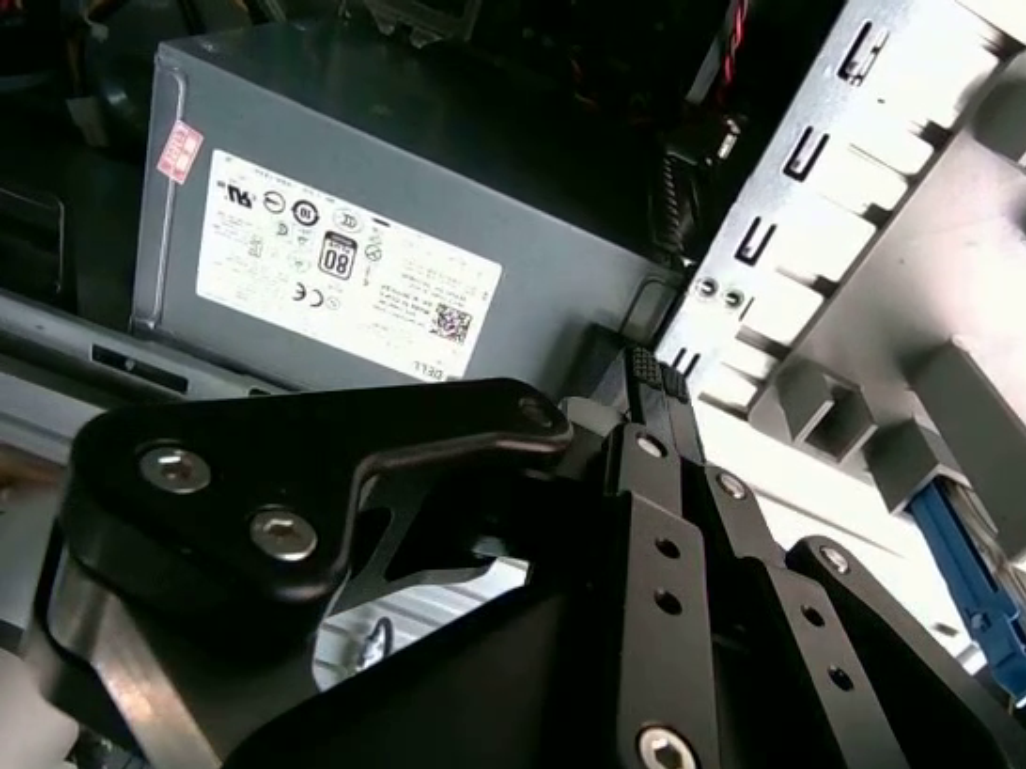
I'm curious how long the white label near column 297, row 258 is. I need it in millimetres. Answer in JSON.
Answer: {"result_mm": 77}
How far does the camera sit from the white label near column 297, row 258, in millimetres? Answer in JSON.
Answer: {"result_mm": 199}
